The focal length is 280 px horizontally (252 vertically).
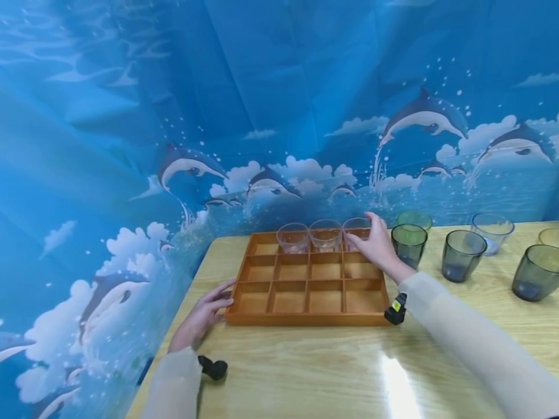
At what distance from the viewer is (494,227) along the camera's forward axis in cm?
62.0

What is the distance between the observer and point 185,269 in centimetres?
75.9

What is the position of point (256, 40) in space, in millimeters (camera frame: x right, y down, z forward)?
(-42, -356, 533)

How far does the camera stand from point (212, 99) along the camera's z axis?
2.029ft

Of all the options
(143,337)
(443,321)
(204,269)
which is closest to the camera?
(443,321)

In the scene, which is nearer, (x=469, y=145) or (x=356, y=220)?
(x=469, y=145)

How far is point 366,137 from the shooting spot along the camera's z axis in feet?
1.973

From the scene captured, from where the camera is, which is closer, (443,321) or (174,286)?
(443,321)

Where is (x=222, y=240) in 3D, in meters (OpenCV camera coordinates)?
(-0.170, 0.105, 0.853)

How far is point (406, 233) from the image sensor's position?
0.640 metres

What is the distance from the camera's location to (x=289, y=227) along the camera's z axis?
742 mm

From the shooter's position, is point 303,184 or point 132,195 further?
point 303,184

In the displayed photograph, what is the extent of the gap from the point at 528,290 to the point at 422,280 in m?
0.285

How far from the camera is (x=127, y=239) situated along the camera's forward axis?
0.567m

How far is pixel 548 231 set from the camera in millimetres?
557

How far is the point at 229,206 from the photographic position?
0.810 meters

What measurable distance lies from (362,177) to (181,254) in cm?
52.7

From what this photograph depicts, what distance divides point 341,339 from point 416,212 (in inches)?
15.17

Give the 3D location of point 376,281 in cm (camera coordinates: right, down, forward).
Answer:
(21.7, 17.9, 59.9)

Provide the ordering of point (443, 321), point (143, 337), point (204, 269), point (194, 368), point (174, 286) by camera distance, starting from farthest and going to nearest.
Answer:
point (204, 269) > point (174, 286) > point (143, 337) > point (194, 368) > point (443, 321)

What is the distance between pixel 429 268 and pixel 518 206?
311 millimetres

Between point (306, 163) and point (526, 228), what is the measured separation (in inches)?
24.16

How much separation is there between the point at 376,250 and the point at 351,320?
0.181m
